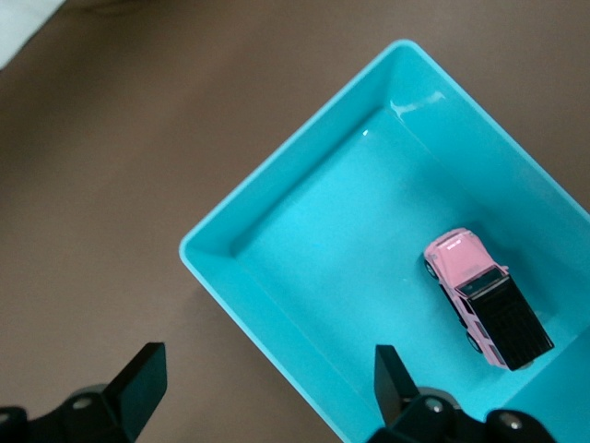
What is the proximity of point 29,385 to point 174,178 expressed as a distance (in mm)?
267

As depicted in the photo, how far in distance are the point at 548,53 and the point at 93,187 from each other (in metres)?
0.492

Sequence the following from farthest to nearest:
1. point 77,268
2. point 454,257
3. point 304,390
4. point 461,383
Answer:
1. point 77,268
2. point 461,383
3. point 454,257
4. point 304,390

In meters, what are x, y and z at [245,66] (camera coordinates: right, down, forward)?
(-0.055, -0.166, 0.378)

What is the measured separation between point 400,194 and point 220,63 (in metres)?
0.235

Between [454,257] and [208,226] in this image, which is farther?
[454,257]

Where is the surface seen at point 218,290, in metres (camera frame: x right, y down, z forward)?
(-0.061, 0.052, 0.276)

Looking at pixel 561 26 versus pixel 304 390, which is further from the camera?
pixel 561 26

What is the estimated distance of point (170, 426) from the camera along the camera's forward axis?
36.2cm

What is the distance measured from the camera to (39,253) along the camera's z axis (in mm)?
381

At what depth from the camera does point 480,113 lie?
26.0cm

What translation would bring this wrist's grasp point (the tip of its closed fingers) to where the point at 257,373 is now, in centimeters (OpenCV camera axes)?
(-2.9, 9.2, 19.6)

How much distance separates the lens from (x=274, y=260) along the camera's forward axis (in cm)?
36.4

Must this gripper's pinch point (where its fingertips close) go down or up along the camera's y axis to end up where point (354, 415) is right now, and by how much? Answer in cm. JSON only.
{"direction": "down", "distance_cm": 10.3}

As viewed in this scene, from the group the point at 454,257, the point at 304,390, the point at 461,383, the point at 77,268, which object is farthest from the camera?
the point at 77,268

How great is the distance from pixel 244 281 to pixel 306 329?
0.265ft

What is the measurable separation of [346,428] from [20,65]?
1.627ft

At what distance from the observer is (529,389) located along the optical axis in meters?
0.336

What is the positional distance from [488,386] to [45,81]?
56.5 centimetres

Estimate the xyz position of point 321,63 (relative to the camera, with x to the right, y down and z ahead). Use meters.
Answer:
(0.025, -0.168, 0.373)

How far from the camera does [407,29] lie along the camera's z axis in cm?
36.9

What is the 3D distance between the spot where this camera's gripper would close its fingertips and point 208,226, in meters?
0.141

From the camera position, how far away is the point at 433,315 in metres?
0.352

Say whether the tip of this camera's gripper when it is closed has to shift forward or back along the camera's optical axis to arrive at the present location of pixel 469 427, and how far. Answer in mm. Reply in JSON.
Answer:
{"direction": "back", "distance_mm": 63}

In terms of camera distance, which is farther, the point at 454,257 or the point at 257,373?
the point at 257,373

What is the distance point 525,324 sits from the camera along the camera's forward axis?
0.296m

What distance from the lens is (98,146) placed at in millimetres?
384
